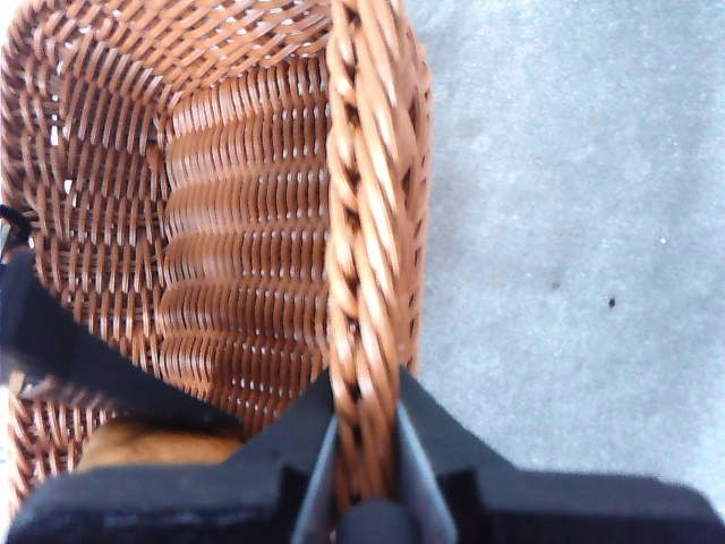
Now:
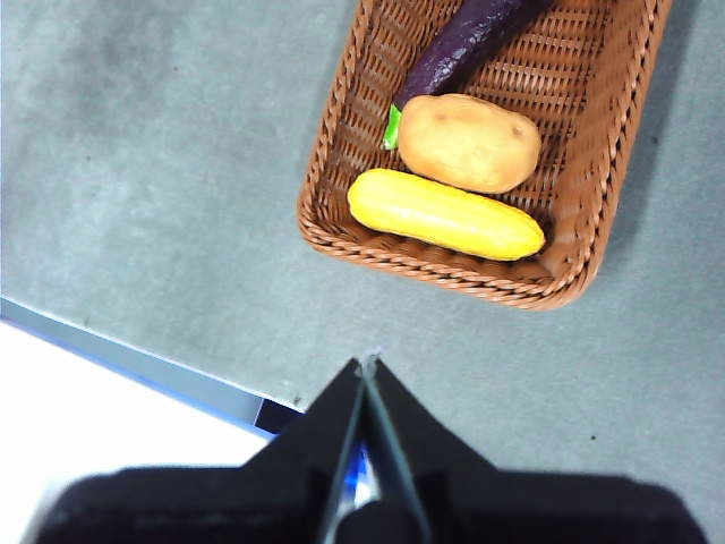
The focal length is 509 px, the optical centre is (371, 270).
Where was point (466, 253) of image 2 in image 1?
out of view
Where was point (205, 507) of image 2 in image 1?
on the gripper
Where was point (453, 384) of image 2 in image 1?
out of view
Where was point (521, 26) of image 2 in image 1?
out of view
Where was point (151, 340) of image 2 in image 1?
out of view
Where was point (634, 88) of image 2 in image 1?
out of view
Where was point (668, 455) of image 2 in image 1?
out of view
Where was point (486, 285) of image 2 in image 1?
out of view
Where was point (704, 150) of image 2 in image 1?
out of view
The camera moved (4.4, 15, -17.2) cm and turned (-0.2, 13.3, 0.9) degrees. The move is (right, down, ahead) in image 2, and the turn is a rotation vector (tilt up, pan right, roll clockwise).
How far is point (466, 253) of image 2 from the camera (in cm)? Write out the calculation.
Match in image 1: out of view, so can't triangulate
Estimated depth ≈ 33.6 cm
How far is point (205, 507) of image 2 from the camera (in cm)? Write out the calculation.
Match in image 1: it moves with the camera, so can't triangulate
Estimated depth ≈ 5.2 cm
